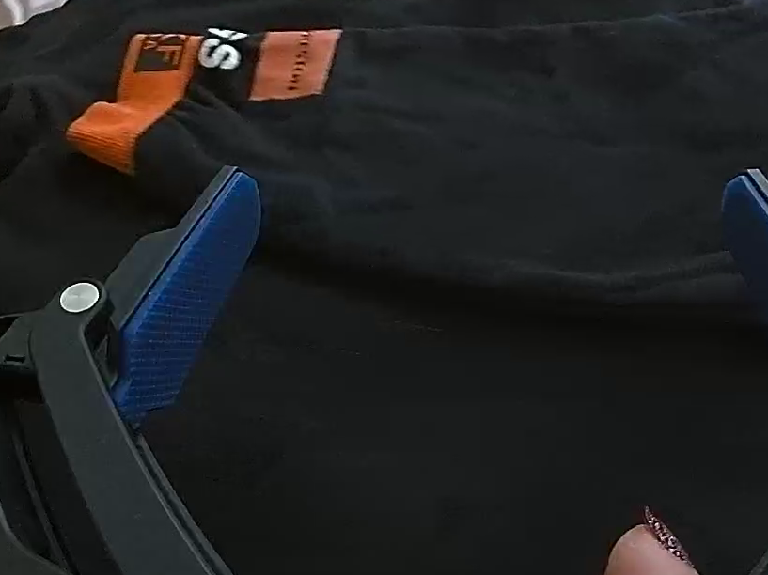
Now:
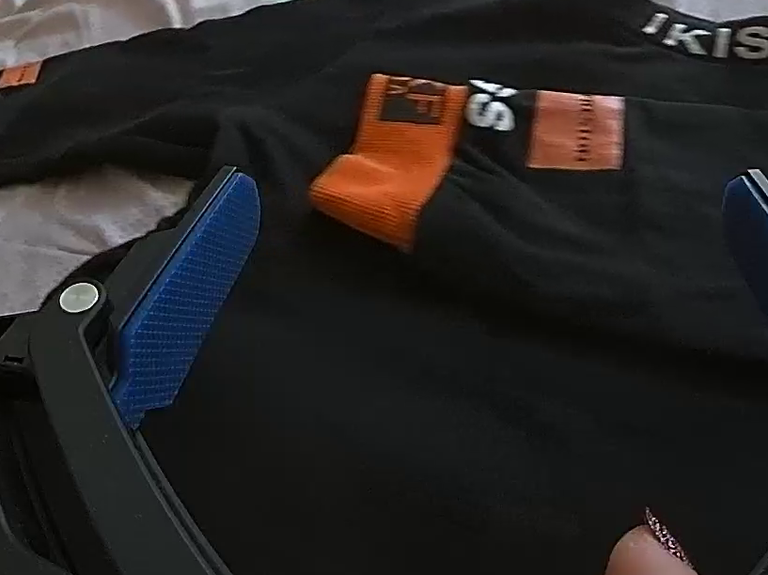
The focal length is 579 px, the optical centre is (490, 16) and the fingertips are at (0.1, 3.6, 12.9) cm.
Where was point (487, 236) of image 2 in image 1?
[190, 158]
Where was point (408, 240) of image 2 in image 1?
[131, 165]
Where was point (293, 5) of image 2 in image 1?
out of view
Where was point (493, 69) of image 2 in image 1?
[239, 19]
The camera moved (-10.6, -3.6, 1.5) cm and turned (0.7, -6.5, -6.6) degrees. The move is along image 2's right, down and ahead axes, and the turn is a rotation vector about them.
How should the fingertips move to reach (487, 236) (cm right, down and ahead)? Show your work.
In image 1: (190, 158)
Lens distortion: too large to triangulate
Depth ~ 20.8 cm
Right of the camera ~ -0.1 cm
Down from the camera ~ 8.3 cm
Offset = (right, down, depth) - fingertips = (-0.1, 8.3, 20.8) - (0.1, 3.6, 12.9) = (-0.2, 4.7, 7.9) cm
Between the fingers? no
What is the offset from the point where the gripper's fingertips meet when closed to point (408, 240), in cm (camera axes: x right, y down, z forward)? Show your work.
In image 1: (131, 165)
Lens distortion: too large to triangulate
Depth ~ 21.1 cm
Right of the camera ~ -3.2 cm
Down from the camera ~ 8.7 cm
Offset = (right, down, depth) - fingertips = (-3.2, 8.7, 21.1) - (0.1, 3.6, 12.9) = (-3.3, 5.1, 8.2) cm
Between the fingers? no
